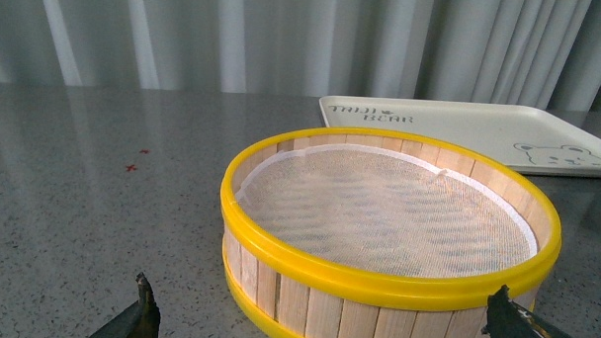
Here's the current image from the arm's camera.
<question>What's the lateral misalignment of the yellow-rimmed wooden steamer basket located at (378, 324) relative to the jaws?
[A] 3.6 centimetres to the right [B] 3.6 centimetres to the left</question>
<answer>A</answer>
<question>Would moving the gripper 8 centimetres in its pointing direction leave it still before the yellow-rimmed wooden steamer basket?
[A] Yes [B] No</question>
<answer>B</answer>
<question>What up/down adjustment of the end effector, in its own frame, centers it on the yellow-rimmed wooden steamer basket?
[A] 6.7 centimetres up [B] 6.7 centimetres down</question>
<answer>B</answer>
